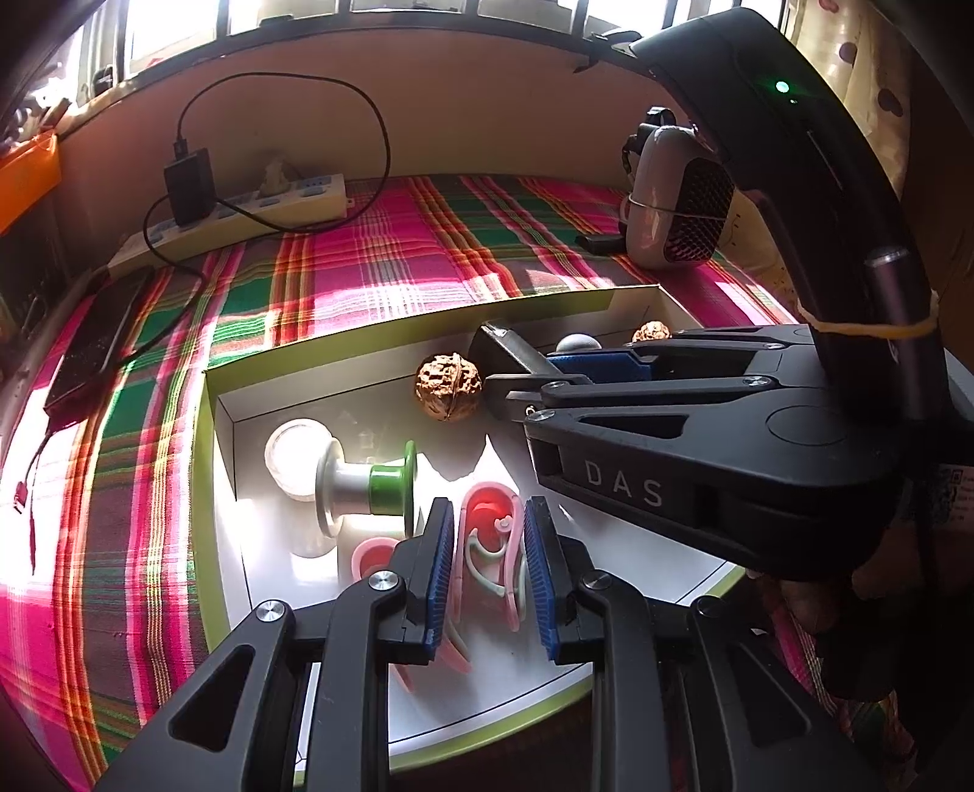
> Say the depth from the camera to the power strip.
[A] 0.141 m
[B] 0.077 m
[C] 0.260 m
C
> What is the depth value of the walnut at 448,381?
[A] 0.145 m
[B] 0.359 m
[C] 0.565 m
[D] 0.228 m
A
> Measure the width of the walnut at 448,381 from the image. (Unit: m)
0.027 m
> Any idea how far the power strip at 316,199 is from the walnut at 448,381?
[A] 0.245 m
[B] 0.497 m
A
